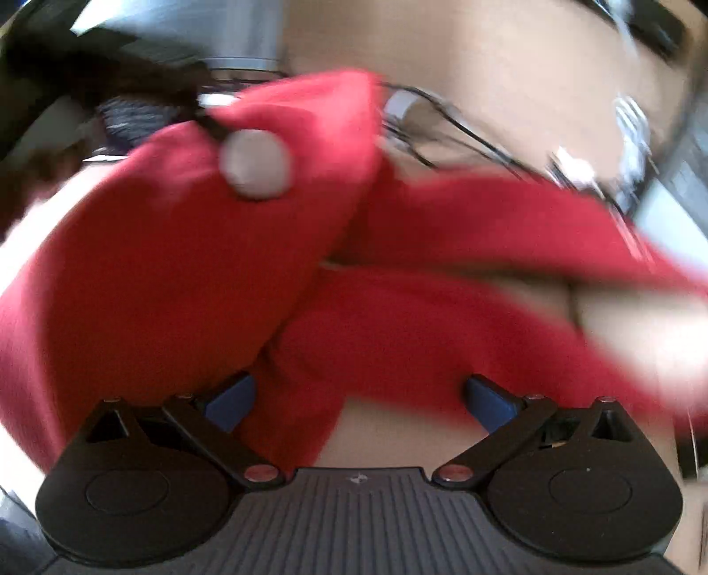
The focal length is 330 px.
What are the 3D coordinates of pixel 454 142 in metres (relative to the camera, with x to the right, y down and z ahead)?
(0.129, -0.232, 0.409)

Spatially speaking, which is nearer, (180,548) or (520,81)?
(180,548)

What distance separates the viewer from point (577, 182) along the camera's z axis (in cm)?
36.7

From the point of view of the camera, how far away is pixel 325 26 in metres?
0.320

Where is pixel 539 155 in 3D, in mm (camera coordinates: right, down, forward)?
(253, -217, 386)

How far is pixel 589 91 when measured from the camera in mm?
287

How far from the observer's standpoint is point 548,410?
0.255 ft

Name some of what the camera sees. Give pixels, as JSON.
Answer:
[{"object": "garment", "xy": [155, 274]}]

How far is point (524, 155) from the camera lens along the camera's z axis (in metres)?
0.394

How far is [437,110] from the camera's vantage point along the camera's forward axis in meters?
0.387

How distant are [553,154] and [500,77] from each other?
13.3cm

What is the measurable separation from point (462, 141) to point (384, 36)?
186 millimetres

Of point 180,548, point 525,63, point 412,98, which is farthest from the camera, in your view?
point 412,98

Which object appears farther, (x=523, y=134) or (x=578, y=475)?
(x=523, y=134)

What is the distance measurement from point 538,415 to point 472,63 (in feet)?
1.425

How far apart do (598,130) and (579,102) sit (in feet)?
0.161

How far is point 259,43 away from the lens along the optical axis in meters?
0.267

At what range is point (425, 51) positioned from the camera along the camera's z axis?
32.7cm
